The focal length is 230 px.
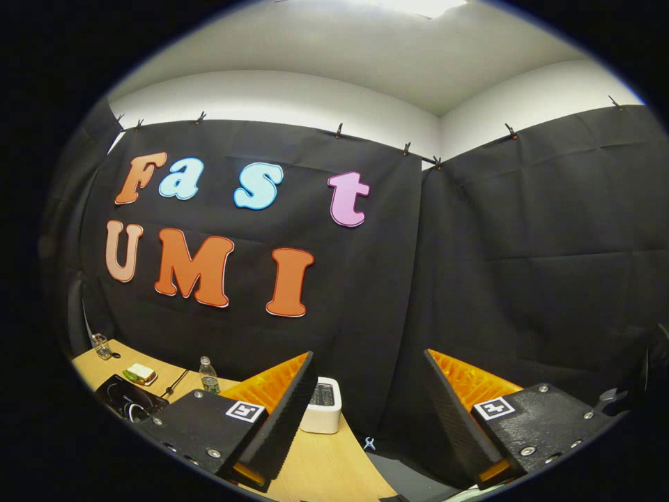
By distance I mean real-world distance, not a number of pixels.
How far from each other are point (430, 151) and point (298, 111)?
1078 millimetres

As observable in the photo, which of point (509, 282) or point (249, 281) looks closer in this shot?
point (509, 282)

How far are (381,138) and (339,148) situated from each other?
3.036 feet

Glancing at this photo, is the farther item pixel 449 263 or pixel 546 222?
pixel 449 263

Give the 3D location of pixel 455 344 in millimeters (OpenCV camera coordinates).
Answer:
(346, 300, 546)

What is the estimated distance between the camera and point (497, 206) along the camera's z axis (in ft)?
1.754

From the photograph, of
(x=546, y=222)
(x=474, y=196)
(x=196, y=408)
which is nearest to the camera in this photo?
(x=196, y=408)

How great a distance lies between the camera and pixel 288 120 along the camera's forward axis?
1.424m

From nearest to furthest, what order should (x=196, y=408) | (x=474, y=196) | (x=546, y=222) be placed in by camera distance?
(x=196, y=408), (x=546, y=222), (x=474, y=196)

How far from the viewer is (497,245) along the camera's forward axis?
513 mm

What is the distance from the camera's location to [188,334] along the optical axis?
0.688m

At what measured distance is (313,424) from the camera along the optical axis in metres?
0.456

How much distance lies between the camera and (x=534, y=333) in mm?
342

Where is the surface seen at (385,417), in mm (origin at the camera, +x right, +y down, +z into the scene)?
(186, 759, 675)

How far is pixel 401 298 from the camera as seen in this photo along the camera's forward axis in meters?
0.761

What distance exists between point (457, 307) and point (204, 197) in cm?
97.0

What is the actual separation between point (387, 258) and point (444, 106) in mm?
1796

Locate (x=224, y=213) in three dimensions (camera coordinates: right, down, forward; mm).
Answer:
(-397, -159, 748)

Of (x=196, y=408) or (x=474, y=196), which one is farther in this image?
(x=474, y=196)

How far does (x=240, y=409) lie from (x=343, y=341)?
2.402ft

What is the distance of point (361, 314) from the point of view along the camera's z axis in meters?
0.747

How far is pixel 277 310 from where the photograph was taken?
0.728m

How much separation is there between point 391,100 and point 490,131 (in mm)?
989
